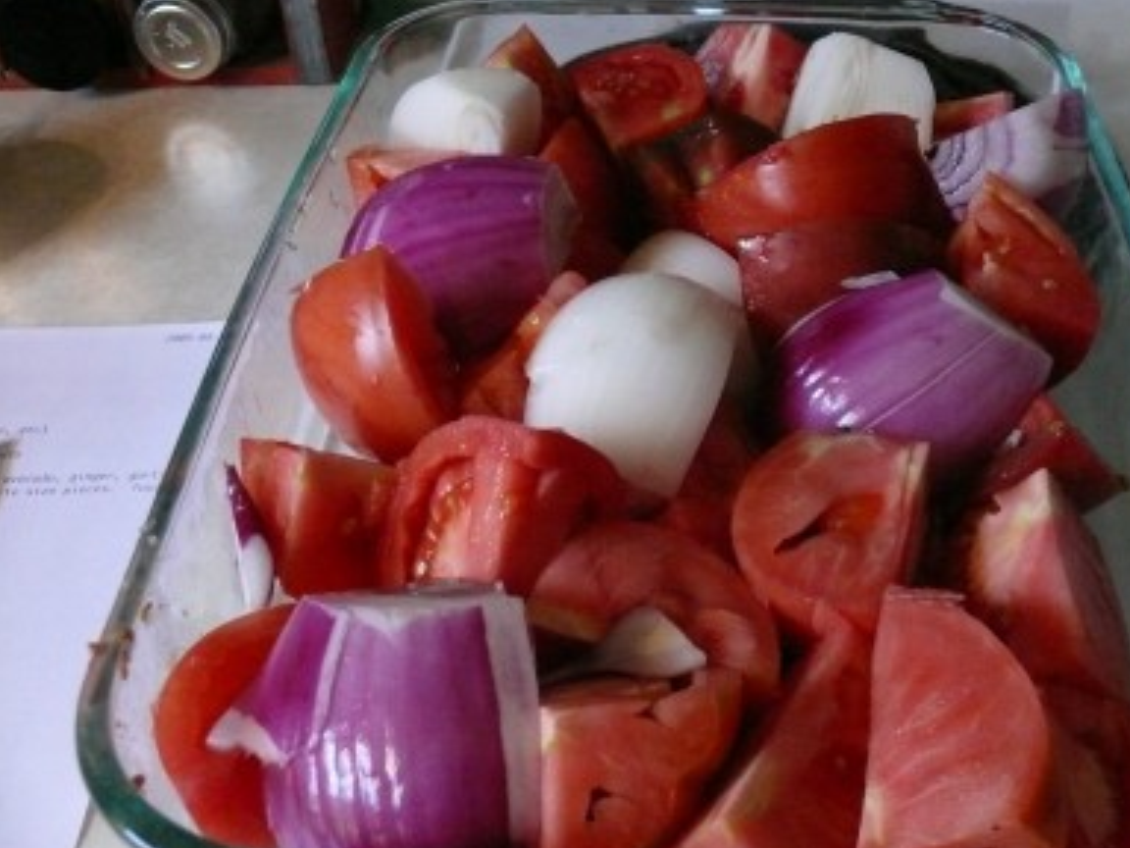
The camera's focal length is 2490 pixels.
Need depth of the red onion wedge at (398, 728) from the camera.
around 504 mm
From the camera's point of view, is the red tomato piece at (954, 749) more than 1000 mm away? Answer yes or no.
no
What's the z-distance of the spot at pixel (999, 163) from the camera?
around 689 mm
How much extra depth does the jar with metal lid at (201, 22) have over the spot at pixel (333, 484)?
around 349 mm
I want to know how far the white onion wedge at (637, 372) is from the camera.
around 589 mm
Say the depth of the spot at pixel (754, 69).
around 736 mm
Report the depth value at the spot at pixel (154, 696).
around 547 mm
